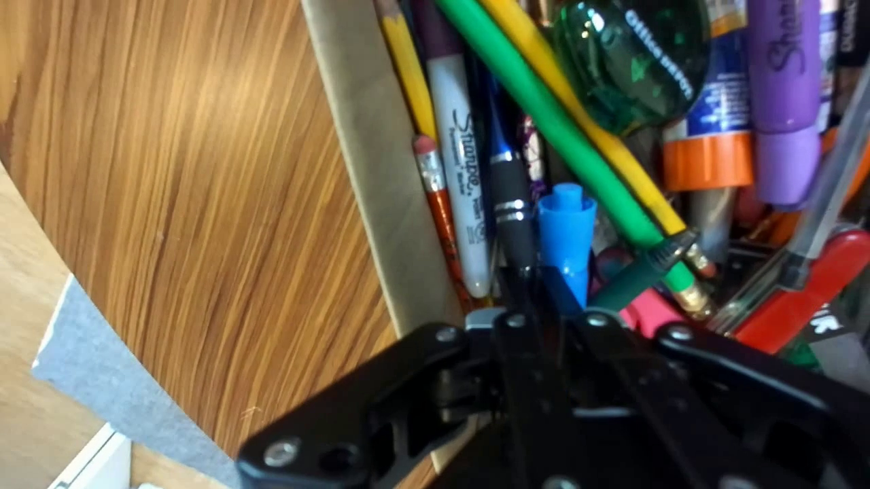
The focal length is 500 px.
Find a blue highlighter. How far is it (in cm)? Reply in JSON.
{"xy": [566, 208], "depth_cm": 15.9}
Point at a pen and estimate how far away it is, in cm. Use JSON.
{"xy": [442, 43], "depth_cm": 15.1}
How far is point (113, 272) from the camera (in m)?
0.274
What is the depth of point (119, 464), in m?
1.773
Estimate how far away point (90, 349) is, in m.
0.958
